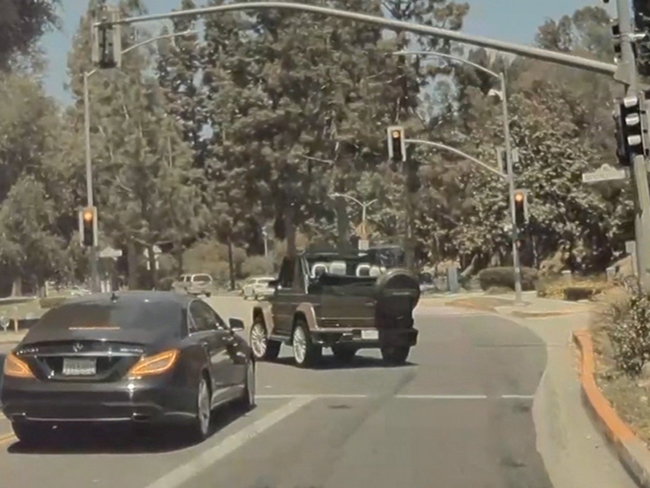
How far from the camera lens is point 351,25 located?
75.8 metres

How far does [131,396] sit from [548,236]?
59.7 meters

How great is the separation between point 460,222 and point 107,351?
66.1 m

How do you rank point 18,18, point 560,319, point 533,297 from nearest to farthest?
point 18,18
point 560,319
point 533,297

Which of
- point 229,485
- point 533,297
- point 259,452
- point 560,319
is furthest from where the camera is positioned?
point 533,297

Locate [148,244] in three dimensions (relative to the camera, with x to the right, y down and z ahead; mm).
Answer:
(-9484, 43, 68625)

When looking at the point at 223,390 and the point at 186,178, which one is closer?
the point at 223,390

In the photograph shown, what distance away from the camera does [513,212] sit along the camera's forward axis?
1727 inches

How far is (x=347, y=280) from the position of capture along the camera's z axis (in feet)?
73.7

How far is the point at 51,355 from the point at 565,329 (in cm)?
2328

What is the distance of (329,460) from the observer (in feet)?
37.8

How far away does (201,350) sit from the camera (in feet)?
42.2

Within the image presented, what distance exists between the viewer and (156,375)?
12.0m

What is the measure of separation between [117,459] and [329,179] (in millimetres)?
65909

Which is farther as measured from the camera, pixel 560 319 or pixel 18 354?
pixel 560 319

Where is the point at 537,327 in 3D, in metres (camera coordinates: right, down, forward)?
(5.84, 2.29, 35.16)

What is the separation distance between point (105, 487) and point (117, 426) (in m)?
3.48

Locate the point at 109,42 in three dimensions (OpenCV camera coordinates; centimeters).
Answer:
(-384, -358, 2273)

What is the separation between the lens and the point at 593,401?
45.1 ft

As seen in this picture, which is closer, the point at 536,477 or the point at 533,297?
the point at 536,477

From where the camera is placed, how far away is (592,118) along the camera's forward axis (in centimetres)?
7325

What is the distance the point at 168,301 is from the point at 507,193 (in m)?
55.2

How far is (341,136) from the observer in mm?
75312
